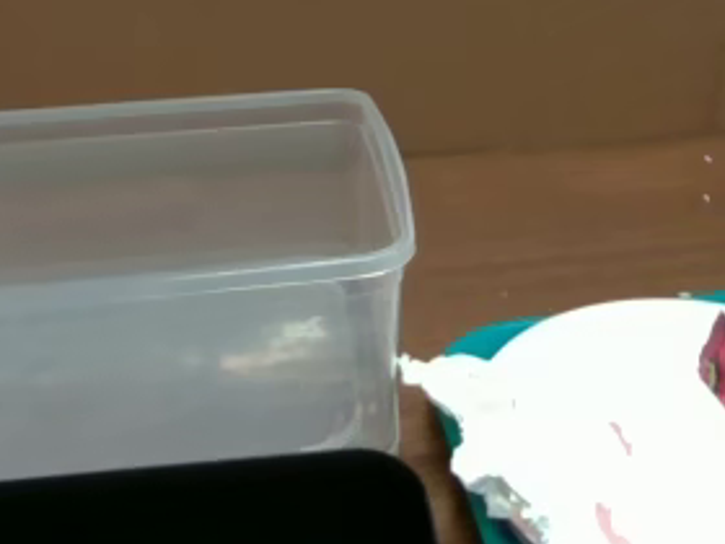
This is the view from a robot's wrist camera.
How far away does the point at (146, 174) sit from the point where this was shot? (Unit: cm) Maybe 44.2 cm.
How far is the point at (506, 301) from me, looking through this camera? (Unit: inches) The depth is 17.7 in.
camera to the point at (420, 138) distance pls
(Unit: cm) 61.5 cm, roughly.
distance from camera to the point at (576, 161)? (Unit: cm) Roughly 60.3 cm from the viewpoint.
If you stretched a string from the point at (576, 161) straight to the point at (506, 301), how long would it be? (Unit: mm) I'd say 196 mm.
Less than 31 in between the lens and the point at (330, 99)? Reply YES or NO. YES
